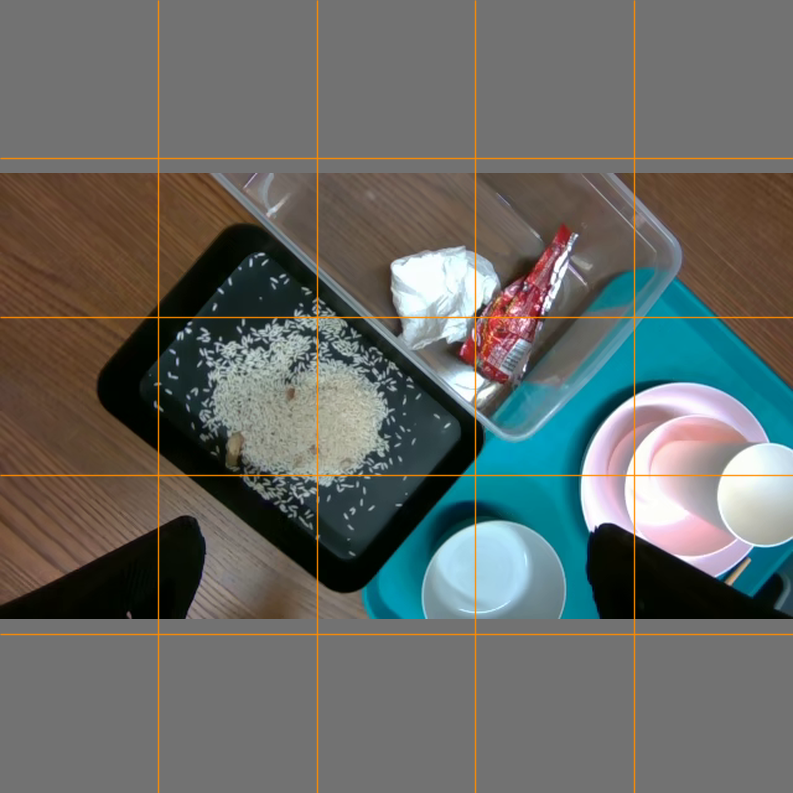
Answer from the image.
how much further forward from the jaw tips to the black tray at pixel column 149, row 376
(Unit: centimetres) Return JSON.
{"answer_cm": 24.9}

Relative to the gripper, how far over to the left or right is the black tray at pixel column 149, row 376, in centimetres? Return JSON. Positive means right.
{"right_cm": -21.7}

